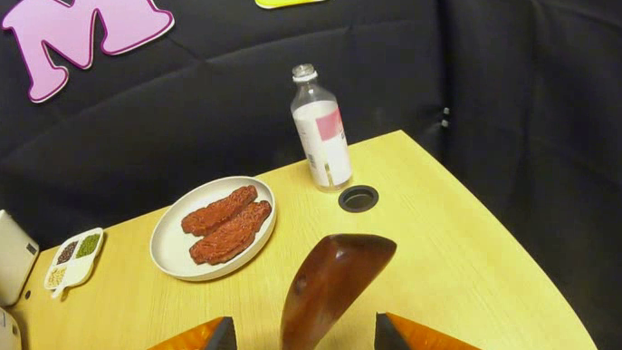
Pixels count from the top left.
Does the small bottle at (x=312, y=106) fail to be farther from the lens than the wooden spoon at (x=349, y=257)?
no
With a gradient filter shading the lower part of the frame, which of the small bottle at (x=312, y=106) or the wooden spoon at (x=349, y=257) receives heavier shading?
the wooden spoon
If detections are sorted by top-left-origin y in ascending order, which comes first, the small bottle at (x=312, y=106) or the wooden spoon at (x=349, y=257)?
the small bottle
